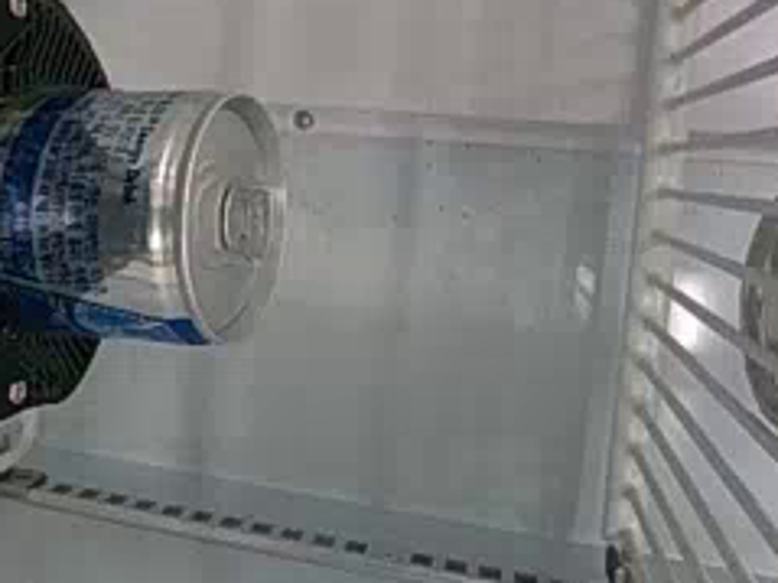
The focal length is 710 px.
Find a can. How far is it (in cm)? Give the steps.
Position in the image: (76, 210)
Edge pixels: (13, 102), (13, 311)
Size in pixels = 311 - 102 = 209 px
True size: about 4.1 cm
Depth = focal length * true size / size in pixels = 710 * 4.1 / 209 = 13.9 cm
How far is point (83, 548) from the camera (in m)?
0.29
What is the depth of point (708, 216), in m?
0.30
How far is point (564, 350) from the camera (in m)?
0.32
